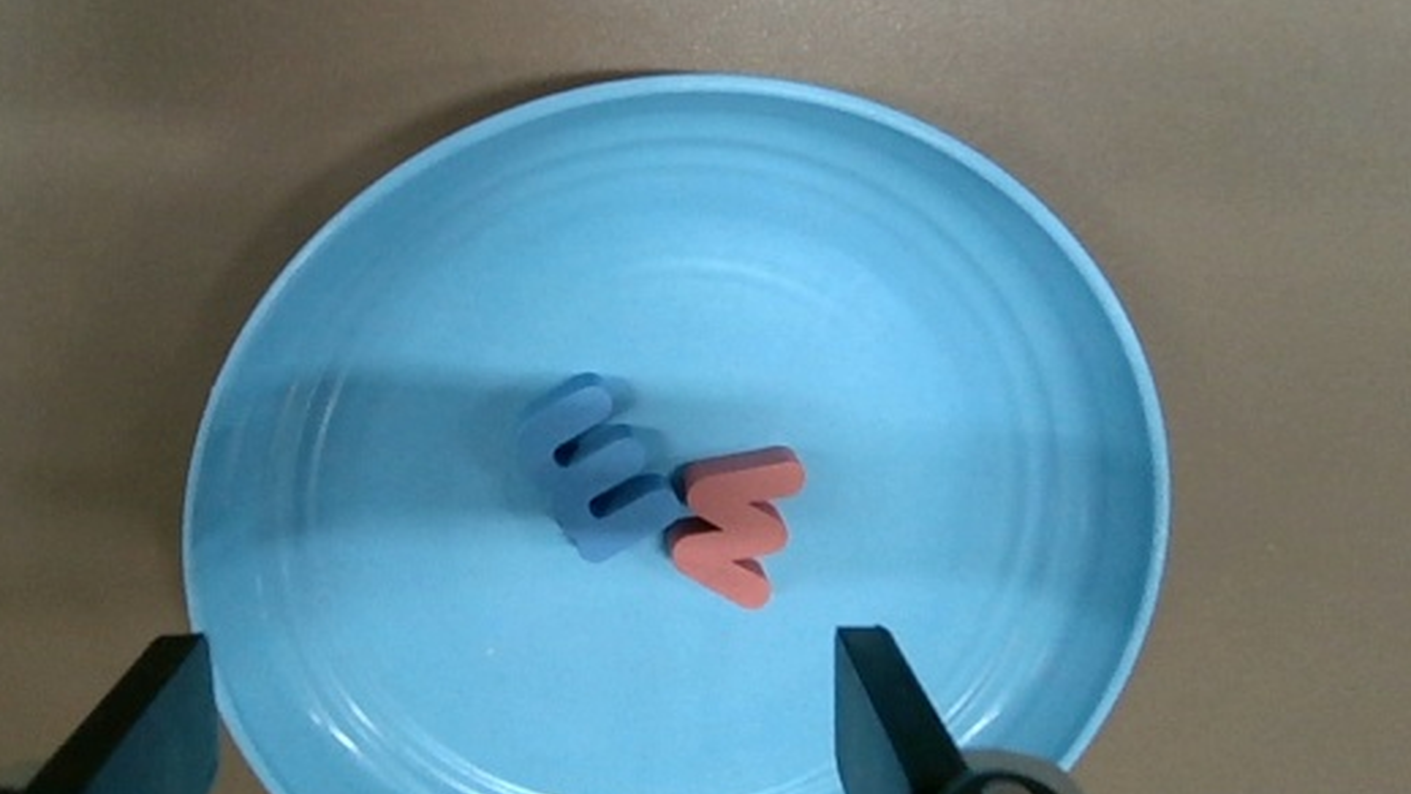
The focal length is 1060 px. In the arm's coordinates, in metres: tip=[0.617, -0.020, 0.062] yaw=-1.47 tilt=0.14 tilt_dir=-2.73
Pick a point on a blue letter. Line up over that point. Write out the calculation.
Blue letter: at (599, 466)
Spot straight below the gripper: (528, 483)
Error right in the image ≈ 0.015 m
Error up in the image ≈ 0.003 m
Image right, in the arm's axes = (cos(yaw), sin(yaw)) = (cos(-1.47), sin(-1.47)) = (0.101, -0.995)
Image up, in the arm's axes = (-sin(yaw), cos(yaw)) = (0.995, 0.101)
Move = error right * image right + error up * image up = 0.015 * (0.101, -0.995) + 0.003 * (0.995, 0.101) = (0.005, -0.015) m
Goal = tip + move = (0.617, -0.020) + (0.005, -0.015) = (0.622, -0.035) m
Distance to move = sqrt(0.005^2 + (-0.015)^2) = 0.016 m
Lined up already (within 0.02 m)? 0.016 < 0.02, so yes
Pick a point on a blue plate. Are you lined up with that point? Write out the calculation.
Blue plate: at (401, 692)
Spot straight below the gripper: (528, 483)
Error right in the image ≈ -0.029 m
Error up in the image ≈ -0.049 m
Image right, in the arm's axes = (cos(yaw), sin(yaw)) = (cos(-1.47), sin(-1.47)) = (0.101, -0.995)
Image up, in the arm's axes = (-sin(yaw), cos(yaw)) = (0.995, 0.101)
Move = error right * image right + error up * image up = -0.029 * (0.101, -0.995) + (-0.049) * (0.995, 0.101) = (-0.052, 0.024) m
Goal = tip + move = (0.617, -0.020) + (-0.052, 0.024) = (0.565, 0.004) m
Distance to move = sqrt((-0.052)^2 + 0.024^2) = 0.057 m
Lined up (within 0.02 m)? 0.057 >= 0.02, so no
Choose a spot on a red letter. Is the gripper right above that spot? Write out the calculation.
Red letter: at (735, 520)
Spot straight below the gripper: (528, 483)
Error right in the image ≈ 0.043 m
Error up in the image ≈ -0.009 m
Image right, in the arm's axes = (cos(yaw), sin(yaw)) = (cos(-1.47), sin(-1.47)) = (0.101, -0.995)
Image up, in the arm's axes = (-sin(yaw), cos(yaw)) = (0.995, 0.101)
Move = error right * image right + error up * image up = 0.043 * (0.101, -0.995) + (-0.009) * (0.995, 0.101) = (-0.005, -0.044) m
Goal = tip + move = (0.617, -0.020) + (-0.005, -0.044) = (0.612, -0.064) m
Distance to move = sqrt((-0.005)^2 + (-0.044)^2) = 0.044 m
Lined up (within 0.02 m)? 0.044 >= 0.02, so no
